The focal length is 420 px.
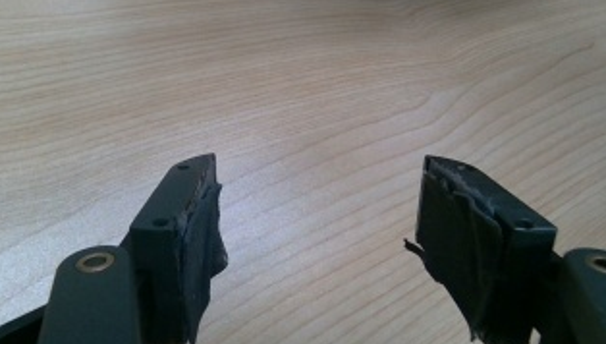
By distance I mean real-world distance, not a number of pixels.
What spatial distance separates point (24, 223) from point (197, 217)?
79 millimetres

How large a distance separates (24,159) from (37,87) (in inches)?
1.11

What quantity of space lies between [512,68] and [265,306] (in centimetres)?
19.7

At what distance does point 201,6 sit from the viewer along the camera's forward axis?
18.4 centimetres

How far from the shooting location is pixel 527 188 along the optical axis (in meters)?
0.21

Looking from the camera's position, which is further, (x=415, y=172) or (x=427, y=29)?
(x=427, y=29)

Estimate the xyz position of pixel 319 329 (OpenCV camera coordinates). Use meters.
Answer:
(0.005, 0.054, 0.142)

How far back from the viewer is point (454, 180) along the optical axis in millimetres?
90

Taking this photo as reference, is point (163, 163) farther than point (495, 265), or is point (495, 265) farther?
point (163, 163)

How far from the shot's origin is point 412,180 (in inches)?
7.24

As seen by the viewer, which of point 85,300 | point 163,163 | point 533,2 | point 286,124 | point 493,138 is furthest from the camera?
point 533,2

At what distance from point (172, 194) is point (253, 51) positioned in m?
0.12

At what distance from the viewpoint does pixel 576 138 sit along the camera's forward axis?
0.778 ft

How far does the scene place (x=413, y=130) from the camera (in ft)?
0.65

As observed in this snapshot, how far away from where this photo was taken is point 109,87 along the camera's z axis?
152 mm

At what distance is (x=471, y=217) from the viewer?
0.08 meters

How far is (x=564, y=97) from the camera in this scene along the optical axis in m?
0.25

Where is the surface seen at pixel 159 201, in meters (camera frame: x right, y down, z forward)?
(-0.028, 0.006, 0.078)

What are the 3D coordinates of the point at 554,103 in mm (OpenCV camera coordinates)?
(141, -38, 244)

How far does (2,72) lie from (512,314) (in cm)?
16.8

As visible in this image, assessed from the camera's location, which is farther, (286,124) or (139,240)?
(286,124)

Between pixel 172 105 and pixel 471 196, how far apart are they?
0.12 m

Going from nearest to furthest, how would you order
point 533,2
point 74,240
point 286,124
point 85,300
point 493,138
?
point 85,300
point 74,240
point 286,124
point 493,138
point 533,2
